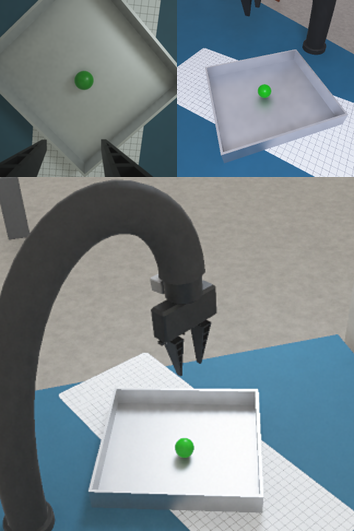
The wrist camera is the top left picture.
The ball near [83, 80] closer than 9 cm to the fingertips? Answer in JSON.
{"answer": false}
